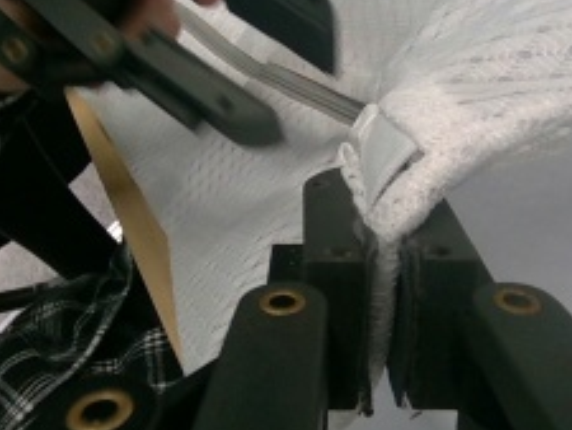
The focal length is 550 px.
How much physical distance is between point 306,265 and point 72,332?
12.88 inches

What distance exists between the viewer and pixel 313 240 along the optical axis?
8.4 cm

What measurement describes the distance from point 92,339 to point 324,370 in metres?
0.31

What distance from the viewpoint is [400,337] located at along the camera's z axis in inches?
3.27

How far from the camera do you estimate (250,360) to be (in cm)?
6.2

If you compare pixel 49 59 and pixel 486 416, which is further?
pixel 49 59

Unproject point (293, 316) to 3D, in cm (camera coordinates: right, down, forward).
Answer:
(0.1, 1.2, 6.8)

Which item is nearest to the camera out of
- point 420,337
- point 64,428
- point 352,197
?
point 64,428

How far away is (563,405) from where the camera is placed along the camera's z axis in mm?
52

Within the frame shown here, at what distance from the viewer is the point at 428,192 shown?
0.09 meters

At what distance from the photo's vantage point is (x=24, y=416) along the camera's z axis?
293 mm

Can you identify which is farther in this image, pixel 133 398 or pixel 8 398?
pixel 8 398

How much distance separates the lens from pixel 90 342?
1.113ft

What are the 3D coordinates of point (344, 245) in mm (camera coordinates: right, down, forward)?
(9, 4, 81)

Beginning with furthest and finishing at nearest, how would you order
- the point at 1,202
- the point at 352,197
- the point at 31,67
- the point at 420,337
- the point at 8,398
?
the point at 1,202 > the point at 8,398 > the point at 31,67 > the point at 352,197 > the point at 420,337

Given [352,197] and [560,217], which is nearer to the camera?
[352,197]

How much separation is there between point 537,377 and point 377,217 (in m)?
0.04

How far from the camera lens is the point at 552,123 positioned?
101mm

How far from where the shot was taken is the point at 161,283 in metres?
0.27

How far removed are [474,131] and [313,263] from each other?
1.57 inches

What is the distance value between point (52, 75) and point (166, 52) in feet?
0.14

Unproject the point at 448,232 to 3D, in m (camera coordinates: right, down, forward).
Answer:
(0.025, 0.003, 0.083)
